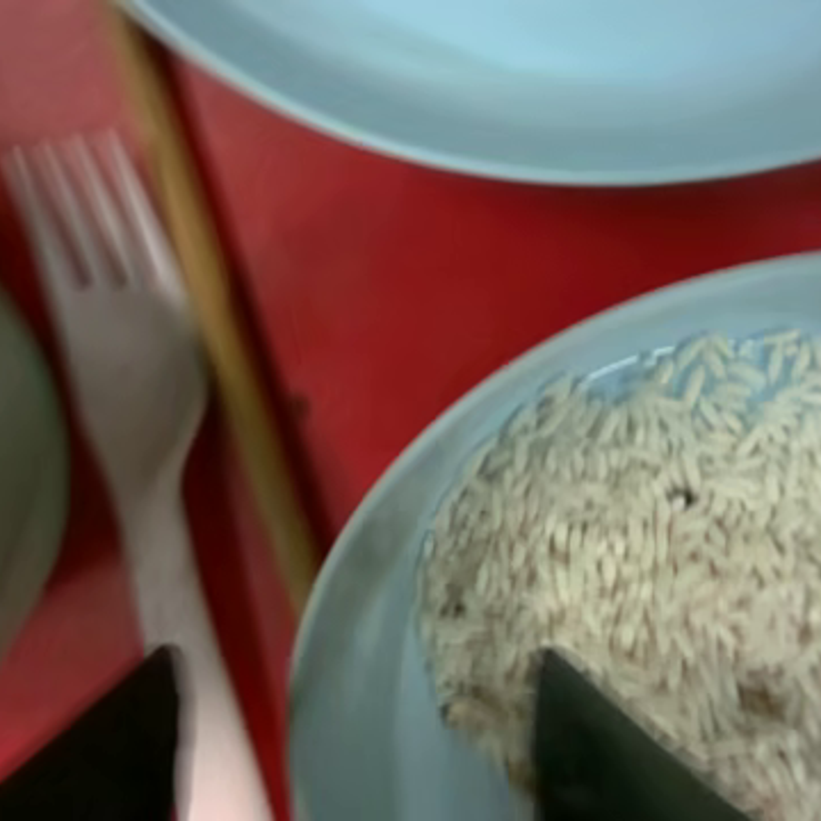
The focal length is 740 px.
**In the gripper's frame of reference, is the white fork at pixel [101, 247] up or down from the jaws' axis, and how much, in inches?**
Move 1.7 inches up.

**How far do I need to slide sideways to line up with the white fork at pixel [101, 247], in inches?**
1.7 inches to the left, more or less.

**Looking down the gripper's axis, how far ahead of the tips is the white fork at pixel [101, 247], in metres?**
Still 0.056 metres.

